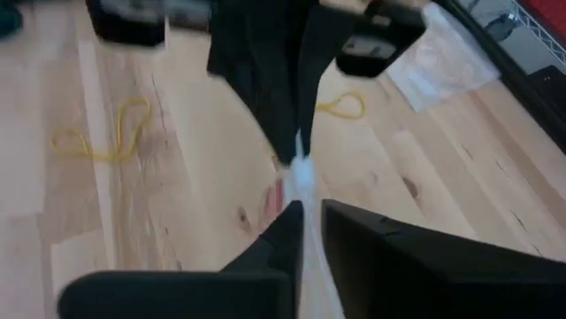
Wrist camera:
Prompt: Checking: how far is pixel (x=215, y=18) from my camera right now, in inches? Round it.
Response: About 6in.

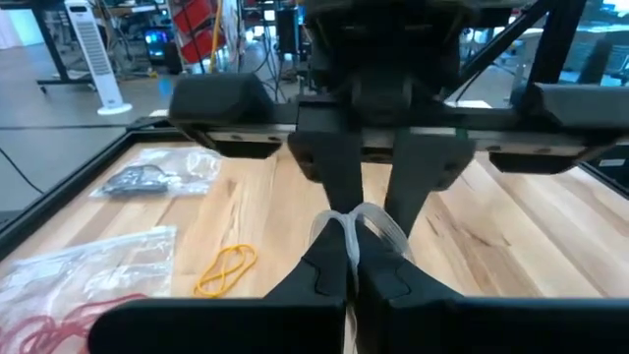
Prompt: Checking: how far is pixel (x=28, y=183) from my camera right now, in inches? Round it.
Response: About 80in.

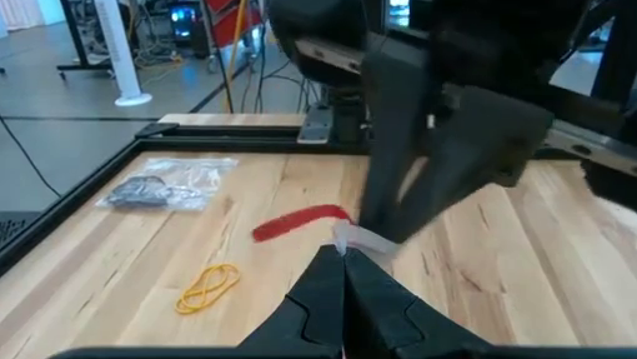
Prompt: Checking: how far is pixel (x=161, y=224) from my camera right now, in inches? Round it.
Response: About 20in.

